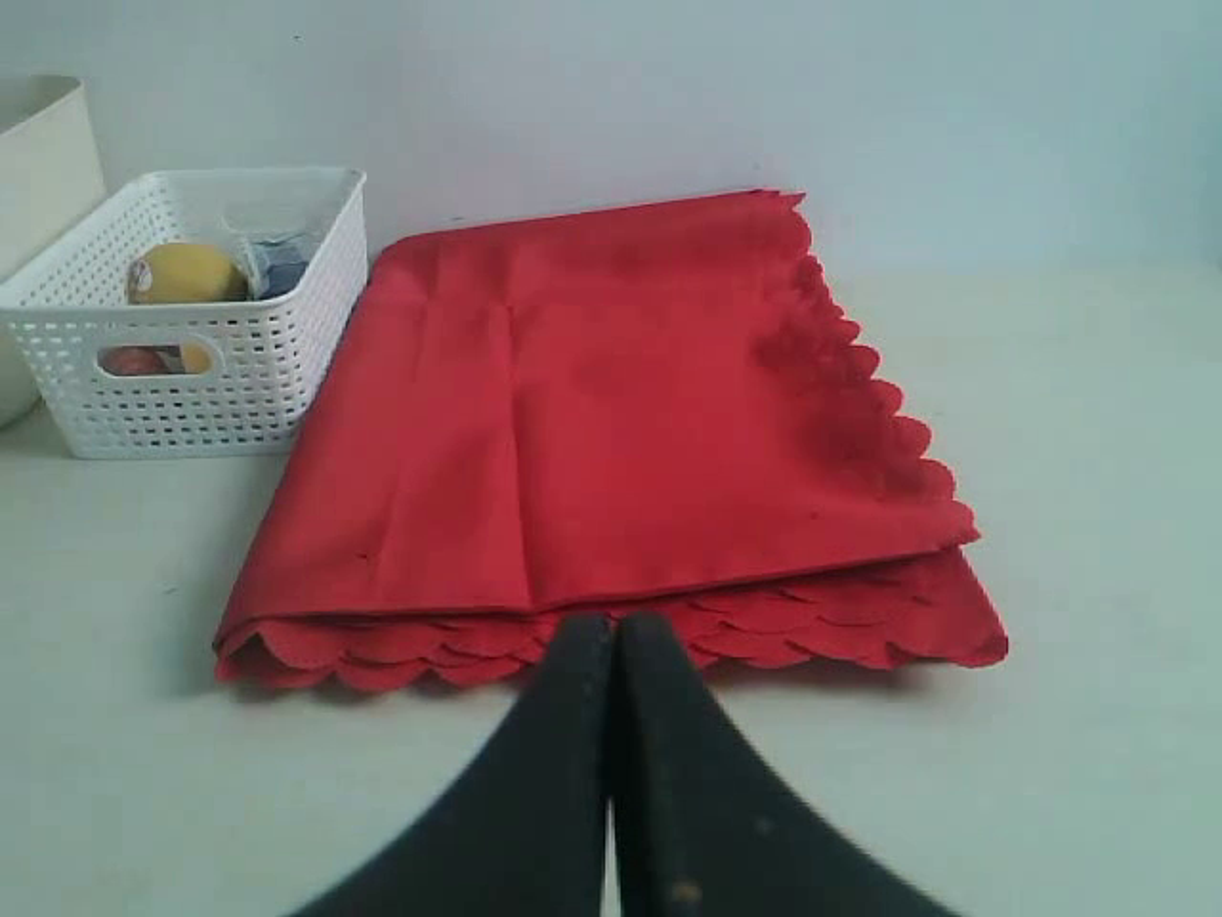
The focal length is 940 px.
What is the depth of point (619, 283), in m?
0.627
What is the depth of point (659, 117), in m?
0.632
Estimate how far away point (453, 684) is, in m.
0.357
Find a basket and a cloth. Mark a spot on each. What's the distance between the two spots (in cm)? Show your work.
Basket: pixel (191, 365), depth ≈ 46.4 cm
Cloth: pixel (611, 419), depth ≈ 50.0 cm
Offset across the image ≈ 20.8 cm
Depth offset = 50.0 − 46.4 = 3.6 cm
Straight-line distance = √(offset across the image² + depth offset²) = √(20.8² + 3.6²) = 21.1 cm
